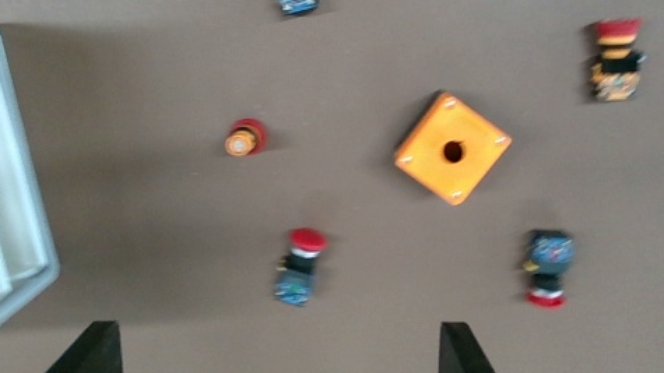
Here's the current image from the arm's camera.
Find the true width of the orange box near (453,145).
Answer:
7.8cm
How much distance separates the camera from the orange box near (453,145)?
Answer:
50.3cm
